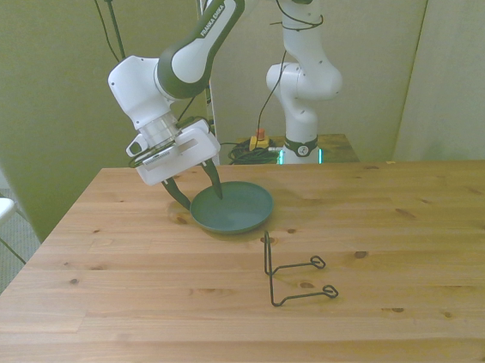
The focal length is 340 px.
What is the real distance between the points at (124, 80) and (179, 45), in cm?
13.3
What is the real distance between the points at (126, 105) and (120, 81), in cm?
4.7
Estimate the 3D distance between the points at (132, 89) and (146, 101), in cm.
3.3
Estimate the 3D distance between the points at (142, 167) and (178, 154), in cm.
9.6
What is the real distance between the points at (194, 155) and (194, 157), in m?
0.004
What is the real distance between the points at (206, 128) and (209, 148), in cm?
4.2
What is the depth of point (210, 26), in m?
0.65
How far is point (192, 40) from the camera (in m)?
0.63
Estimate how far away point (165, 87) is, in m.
0.63
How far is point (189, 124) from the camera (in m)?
0.72
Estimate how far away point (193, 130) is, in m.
0.71
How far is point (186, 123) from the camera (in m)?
0.72
